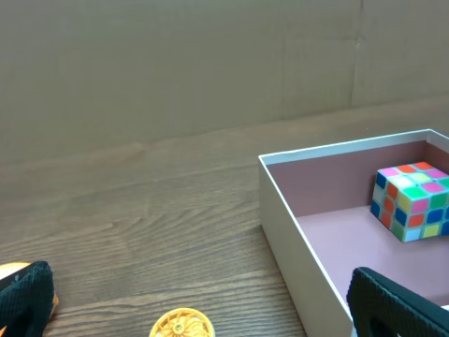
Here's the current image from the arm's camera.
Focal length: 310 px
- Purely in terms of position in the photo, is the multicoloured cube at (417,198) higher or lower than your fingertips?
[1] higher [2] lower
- 1
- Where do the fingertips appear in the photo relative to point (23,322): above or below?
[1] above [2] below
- 1
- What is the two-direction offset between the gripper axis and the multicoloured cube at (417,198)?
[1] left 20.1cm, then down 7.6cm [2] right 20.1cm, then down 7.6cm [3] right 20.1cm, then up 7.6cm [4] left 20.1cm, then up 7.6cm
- 2
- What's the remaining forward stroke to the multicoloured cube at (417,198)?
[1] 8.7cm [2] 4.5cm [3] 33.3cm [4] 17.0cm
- 4
